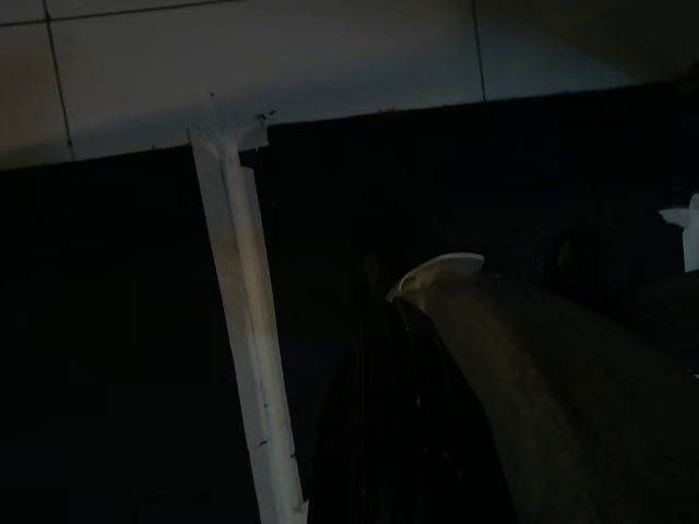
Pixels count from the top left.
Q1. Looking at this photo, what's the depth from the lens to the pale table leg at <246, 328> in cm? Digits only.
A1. 57.5

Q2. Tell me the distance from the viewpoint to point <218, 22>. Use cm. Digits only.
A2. 55.4

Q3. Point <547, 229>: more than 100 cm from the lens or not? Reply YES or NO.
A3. NO

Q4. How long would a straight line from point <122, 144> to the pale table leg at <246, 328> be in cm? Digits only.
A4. 28.1

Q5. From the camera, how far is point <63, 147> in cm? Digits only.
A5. 54.8

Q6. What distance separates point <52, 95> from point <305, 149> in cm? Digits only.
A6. 32.1

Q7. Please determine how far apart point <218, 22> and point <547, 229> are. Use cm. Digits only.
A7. 50.9

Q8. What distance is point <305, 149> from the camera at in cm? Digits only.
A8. 57.0

